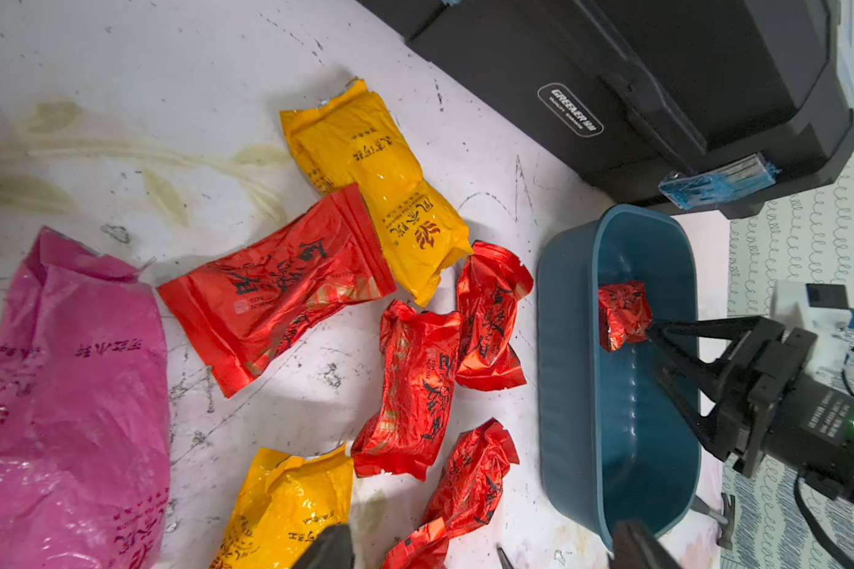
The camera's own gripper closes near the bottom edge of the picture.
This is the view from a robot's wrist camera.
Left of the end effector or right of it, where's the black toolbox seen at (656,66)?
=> right
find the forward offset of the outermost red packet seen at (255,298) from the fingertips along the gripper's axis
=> Around 11.3cm forward.
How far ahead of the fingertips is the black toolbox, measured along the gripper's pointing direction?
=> 20.8cm from the fingertips.
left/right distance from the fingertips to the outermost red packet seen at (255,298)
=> Approximately 10.6cm to the left.
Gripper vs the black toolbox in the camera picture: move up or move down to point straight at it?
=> Shift up.
